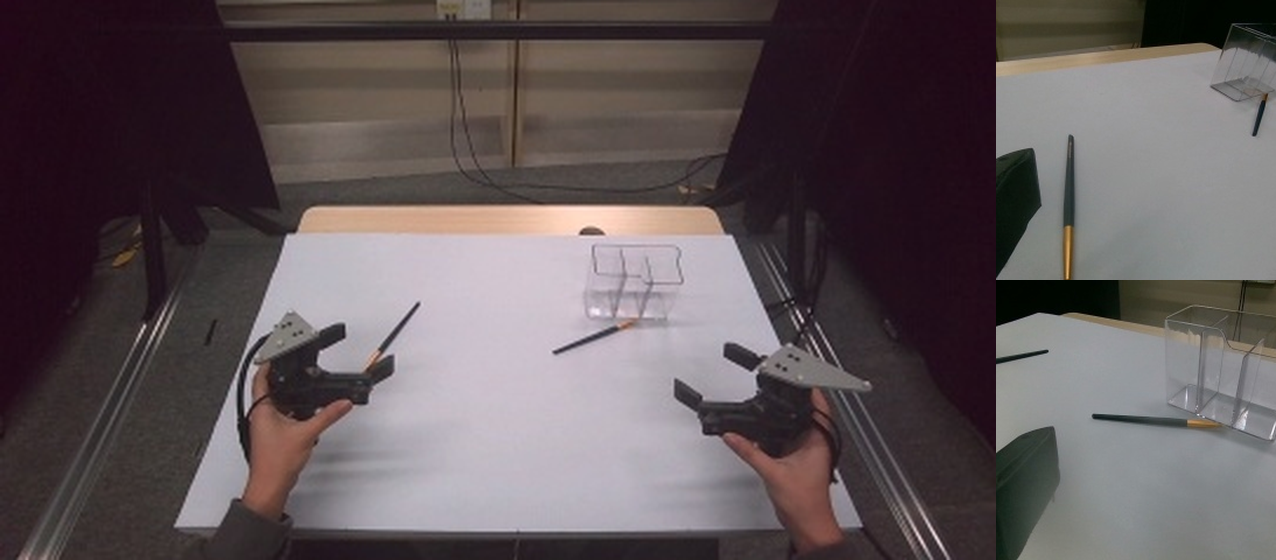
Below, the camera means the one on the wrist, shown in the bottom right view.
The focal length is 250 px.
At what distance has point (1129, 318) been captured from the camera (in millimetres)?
1865

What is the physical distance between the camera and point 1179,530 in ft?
0.586

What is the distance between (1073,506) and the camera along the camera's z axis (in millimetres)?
203

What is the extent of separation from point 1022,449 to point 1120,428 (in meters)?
0.201

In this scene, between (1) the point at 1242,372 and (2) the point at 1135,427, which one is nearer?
(1) the point at 1242,372

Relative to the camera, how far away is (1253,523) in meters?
0.177

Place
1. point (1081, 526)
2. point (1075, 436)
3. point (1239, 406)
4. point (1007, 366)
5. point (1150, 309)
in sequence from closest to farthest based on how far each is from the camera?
1. point (1081, 526)
2. point (1239, 406)
3. point (1075, 436)
4. point (1007, 366)
5. point (1150, 309)

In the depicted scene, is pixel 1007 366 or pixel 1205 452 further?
pixel 1007 366

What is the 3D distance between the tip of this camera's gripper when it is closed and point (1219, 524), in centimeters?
10.6

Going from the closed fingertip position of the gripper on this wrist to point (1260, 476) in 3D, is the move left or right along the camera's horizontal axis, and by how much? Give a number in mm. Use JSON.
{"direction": "right", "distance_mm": 89}

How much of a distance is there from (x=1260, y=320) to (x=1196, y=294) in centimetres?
142.6

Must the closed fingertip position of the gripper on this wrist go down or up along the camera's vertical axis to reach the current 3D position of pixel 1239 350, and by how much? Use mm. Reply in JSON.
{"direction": "up", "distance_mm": 65}

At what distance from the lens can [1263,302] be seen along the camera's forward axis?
1297 mm

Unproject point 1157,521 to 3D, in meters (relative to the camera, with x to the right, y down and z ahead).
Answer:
(0.016, 0.075, 0.186)

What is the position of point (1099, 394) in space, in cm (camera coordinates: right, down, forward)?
(-4.7, -3.2, 33.2)

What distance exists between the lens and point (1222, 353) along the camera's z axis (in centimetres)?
21.9

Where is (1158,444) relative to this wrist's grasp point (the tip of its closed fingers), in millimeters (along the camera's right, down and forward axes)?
(7, 17, 140)

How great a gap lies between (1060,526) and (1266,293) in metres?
1.495

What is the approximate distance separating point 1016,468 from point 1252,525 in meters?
0.169

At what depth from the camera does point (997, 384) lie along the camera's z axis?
0.375 m

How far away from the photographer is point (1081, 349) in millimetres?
461

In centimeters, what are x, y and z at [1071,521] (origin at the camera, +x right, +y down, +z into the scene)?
(-4.8, 7.6, 19.4)

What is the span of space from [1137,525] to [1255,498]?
94 millimetres

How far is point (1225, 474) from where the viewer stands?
21.4cm

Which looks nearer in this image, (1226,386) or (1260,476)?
(1260,476)

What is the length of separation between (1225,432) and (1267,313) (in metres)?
1.365

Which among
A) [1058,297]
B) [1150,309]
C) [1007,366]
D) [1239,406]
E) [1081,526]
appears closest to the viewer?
[1081,526]
